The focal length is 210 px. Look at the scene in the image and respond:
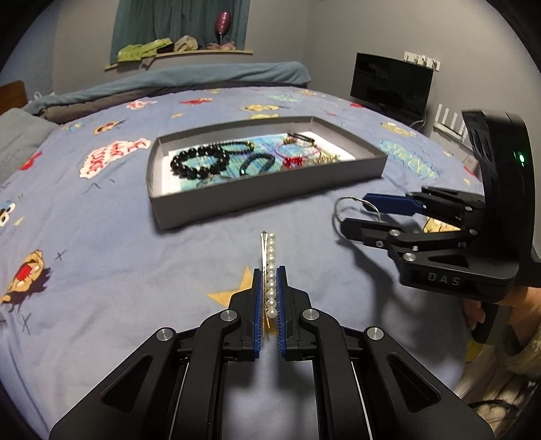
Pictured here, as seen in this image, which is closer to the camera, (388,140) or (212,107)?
(388,140)

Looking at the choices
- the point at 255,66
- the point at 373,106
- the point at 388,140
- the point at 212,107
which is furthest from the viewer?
the point at 373,106

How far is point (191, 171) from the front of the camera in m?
0.231

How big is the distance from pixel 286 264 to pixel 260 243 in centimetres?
2.7

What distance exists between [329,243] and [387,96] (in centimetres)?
165.5

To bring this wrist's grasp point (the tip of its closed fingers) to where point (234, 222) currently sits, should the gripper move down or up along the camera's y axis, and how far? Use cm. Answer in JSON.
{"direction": "up", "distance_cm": 3.6}

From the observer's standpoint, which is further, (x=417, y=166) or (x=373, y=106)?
(x=373, y=106)

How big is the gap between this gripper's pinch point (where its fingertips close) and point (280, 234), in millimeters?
52

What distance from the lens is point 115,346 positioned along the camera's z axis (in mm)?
87

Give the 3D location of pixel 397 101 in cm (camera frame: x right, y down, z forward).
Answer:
(94.1, -90.6, 114.0)

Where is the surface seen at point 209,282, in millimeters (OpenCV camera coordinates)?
(-42, 41, 136)

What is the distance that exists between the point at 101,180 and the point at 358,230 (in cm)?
33.5

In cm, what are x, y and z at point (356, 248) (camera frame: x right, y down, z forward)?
(7.3, 2.1, 16.7)

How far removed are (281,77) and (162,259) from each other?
4.275 ft

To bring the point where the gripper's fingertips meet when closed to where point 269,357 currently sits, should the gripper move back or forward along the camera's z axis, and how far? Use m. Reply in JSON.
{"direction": "back", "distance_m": 0.023}

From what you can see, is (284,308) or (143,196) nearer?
(284,308)

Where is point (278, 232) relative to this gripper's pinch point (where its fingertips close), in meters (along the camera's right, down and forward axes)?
(0.007, -0.027, 0.046)

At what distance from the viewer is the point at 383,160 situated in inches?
9.73

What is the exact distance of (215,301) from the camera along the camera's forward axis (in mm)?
127

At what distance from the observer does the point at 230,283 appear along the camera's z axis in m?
0.138

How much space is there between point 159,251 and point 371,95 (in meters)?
1.820

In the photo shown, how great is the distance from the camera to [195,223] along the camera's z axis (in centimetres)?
17.7

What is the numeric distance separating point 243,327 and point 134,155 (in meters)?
0.348

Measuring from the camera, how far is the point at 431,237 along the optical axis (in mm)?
104

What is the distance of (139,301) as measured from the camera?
0.116 metres

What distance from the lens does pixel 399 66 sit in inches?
38.09

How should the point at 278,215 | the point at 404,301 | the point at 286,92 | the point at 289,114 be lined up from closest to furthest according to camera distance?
1. the point at 404,301
2. the point at 278,215
3. the point at 289,114
4. the point at 286,92
